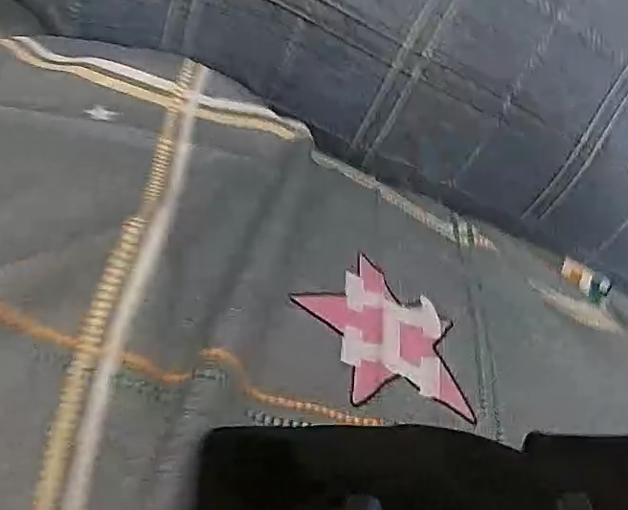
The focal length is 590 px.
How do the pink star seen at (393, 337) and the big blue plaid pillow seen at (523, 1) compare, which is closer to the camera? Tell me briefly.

Closer: the pink star

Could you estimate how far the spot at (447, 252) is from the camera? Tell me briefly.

Roughly 38.3 centimeters.

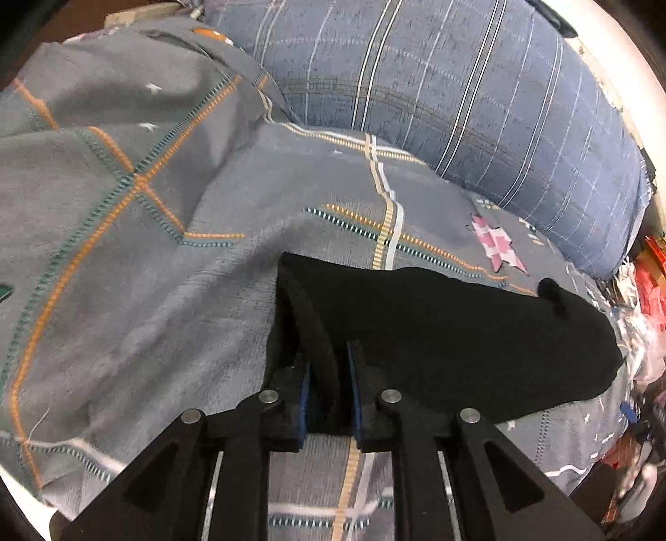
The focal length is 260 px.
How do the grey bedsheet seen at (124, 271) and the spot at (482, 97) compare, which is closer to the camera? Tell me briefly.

Closer: the grey bedsheet seen at (124, 271)

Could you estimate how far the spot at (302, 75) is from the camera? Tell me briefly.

Roughly 27.2 centimeters.

